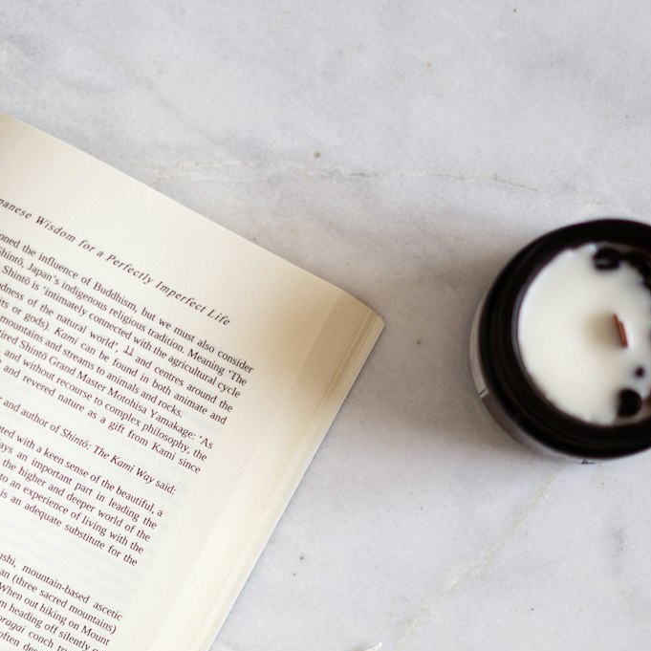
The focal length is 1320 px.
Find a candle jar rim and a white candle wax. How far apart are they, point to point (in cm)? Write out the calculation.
Candle jar rim: pixel (520, 379), depth ≈ 38.8 cm
White candle wax: pixel (589, 335), depth ≈ 39.4 cm
Offset in the image plane ≈ 2.6 cm
Depth offset = 39.4 − 38.8 = 0.6 cm
Straight-line distance = √(offset in the image plane² + depth offset²) = √(2.6² + 0.6²) = 2.7 cm
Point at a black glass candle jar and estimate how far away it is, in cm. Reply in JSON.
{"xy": [597, 339], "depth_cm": 39.4}
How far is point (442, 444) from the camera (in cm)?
44.0
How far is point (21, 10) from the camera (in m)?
0.44
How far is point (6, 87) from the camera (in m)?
0.44
